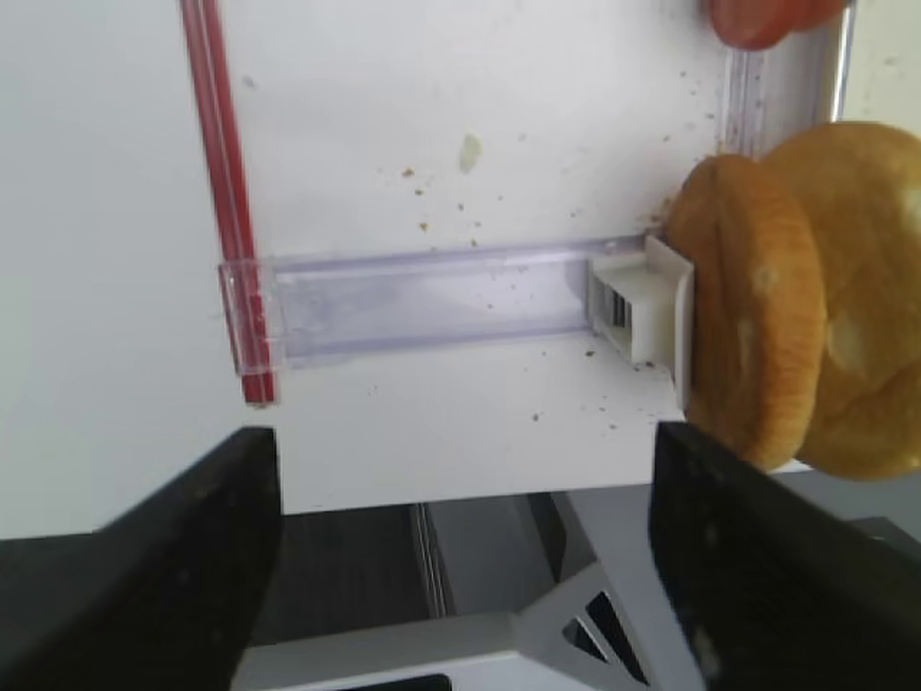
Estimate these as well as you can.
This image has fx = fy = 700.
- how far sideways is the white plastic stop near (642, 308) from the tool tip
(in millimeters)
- 52 mm to the right, approximately.
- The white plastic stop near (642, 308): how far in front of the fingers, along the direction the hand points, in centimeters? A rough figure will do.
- About 9 cm.
